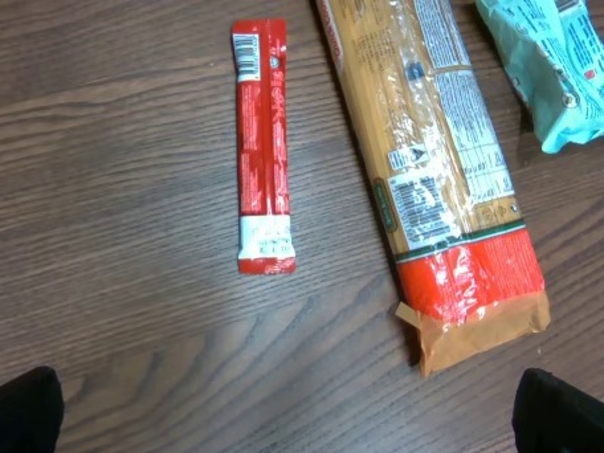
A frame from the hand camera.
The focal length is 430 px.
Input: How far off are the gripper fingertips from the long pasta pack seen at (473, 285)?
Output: 0.186 m.
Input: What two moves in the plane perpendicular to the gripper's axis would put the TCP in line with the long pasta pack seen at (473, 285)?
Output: Right by 0.110 m, then down by 0.059 m.
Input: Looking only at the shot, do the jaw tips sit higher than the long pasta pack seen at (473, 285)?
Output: No.
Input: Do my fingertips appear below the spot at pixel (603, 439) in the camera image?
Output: No.
